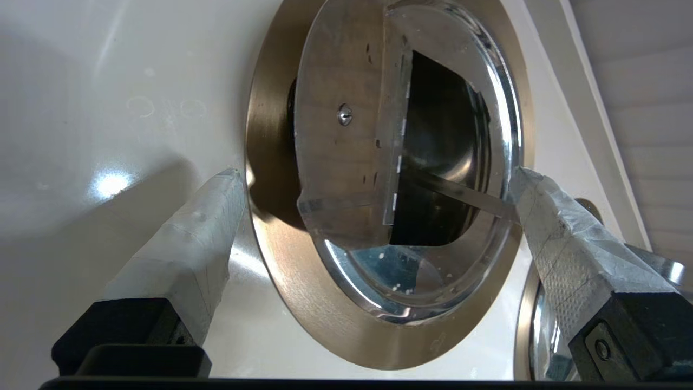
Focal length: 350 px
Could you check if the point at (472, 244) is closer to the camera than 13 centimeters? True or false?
false
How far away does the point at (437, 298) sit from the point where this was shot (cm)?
It's 26.8 centimeters away.
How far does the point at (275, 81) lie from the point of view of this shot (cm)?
Depth: 17.2 centimeters.
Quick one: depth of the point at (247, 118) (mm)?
It's 164 millimeters away.
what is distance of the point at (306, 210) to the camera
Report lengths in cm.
The camera is 18.9 centimeters from the point at (306, 210).
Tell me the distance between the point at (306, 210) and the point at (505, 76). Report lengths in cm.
Around 22.1 centimeters, point to point.
